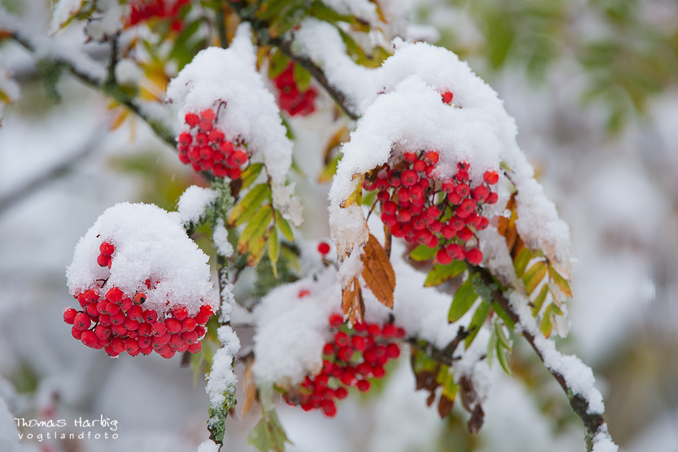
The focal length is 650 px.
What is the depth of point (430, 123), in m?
0.443
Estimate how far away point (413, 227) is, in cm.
46.2
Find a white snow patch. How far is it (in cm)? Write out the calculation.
Pixel: (143, 259)
Opposite edges: (81, 239), (211, 282)
Span in the image = √((211 - 81)² + (282 - 239)²) = 137 px
Real span ≈ 8.7 cm
Depth = focal length · real span / span in the image = 650 · 8.7 / 137 = 41.3 cm
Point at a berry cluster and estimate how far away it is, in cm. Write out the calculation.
Pixel: (133, 322)
Opposite edges: (66, 309), (201, 338)
Span in the image = √((201 - 66)² + (338 - 309)²) = 138 px
Real span ≈ 8.7 cm
Depth = focal length · real span / span in the image = 650 · 8.7 / 138 = 41.0 cm
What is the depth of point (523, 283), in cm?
50.1
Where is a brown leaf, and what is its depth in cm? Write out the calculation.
Pixel: (378, 272)
Opposite edges: (369, 234), (388, 307)
Span in the image = √((388 - 369)² + (307 - 234)²) = 75 px
Real span ≈ 5.5 cm
Depth = focal length · real span / span in the image = 650 · 5.5 / 75 = 47.7 cm
